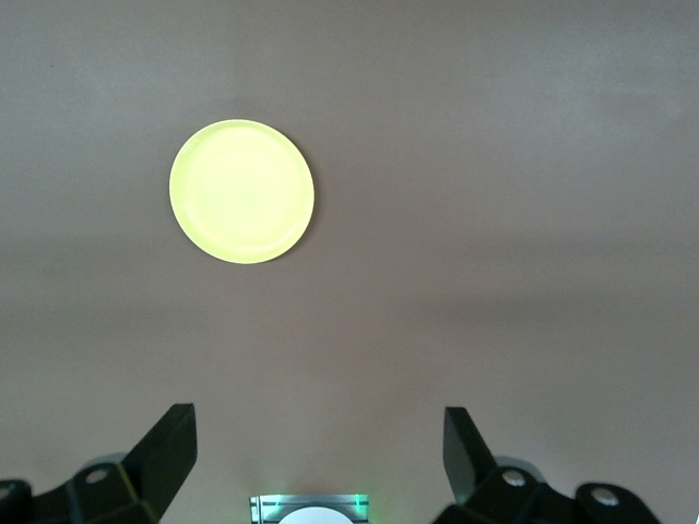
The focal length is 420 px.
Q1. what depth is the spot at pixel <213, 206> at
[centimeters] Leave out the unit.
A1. 56.1

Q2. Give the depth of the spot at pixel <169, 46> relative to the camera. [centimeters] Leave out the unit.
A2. 51.2

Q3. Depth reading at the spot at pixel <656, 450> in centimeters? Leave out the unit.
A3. 68.5

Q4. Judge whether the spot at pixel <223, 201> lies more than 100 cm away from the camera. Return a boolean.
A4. false

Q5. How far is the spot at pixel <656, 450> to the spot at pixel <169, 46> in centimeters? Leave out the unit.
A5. 93.7

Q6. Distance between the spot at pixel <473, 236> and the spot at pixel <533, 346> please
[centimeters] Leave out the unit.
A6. 19.8

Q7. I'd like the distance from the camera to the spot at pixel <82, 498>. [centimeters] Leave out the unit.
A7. 9.8

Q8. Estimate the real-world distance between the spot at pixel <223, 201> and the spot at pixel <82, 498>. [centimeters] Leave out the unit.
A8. 49.3

